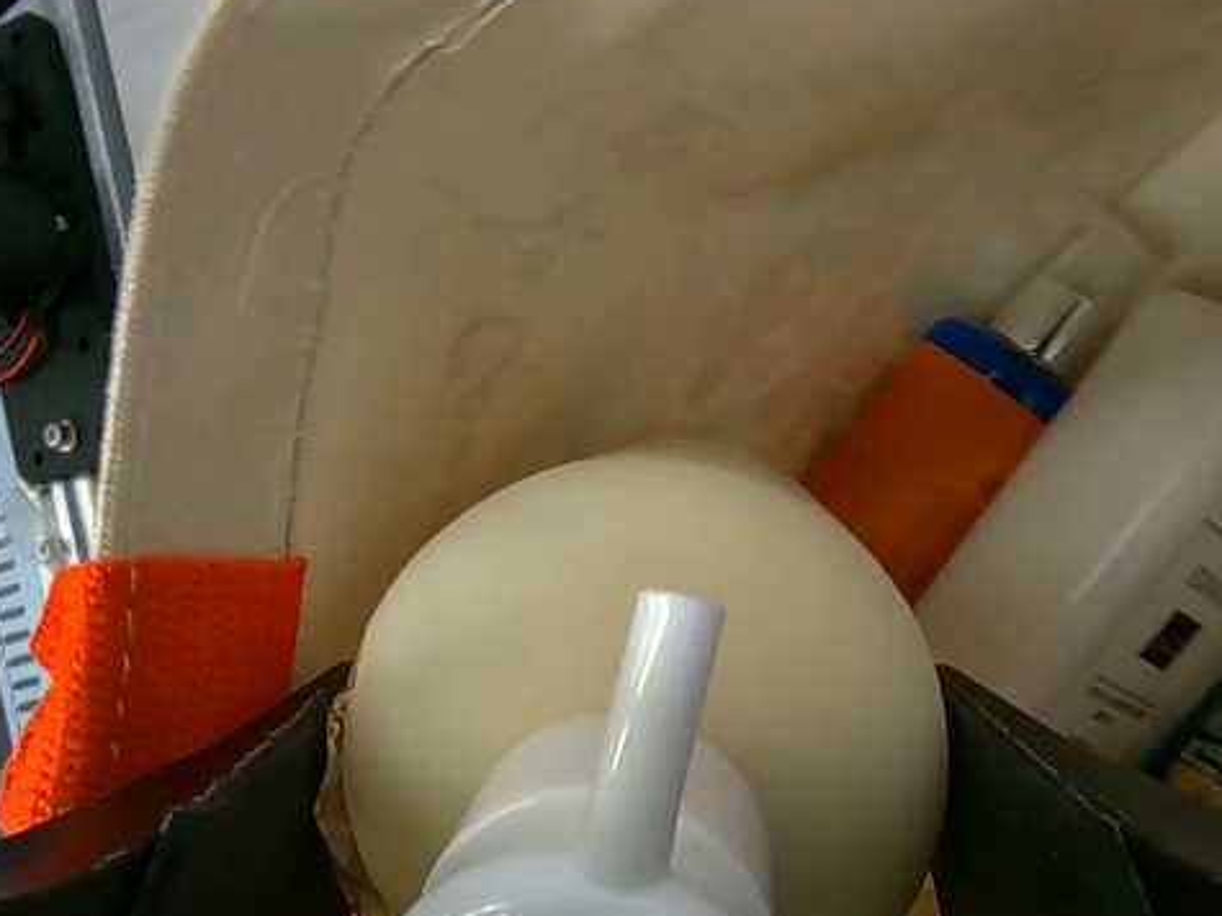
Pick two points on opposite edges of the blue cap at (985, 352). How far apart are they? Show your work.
Physical span ≈ 3.8 cm
Opposite edges: (943, 322), (1060, 405)
Span in pixels = √((1060 − 943)² + (405 − 322)²) = 143 px
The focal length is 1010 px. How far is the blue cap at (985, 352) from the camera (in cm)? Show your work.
Distance = focal length × physical span ÷ span in pixels = 1010 × 3.8 ÷ 143 = 26.8 cm
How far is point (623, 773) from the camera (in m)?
0.079
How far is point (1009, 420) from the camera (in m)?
0.266
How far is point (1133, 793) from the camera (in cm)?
9.3
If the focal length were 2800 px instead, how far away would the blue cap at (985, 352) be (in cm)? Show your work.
Distance = focal length × physical span ÷ span in pixels = 2800 × 3.8 ÷ 143 = 74.4 cm
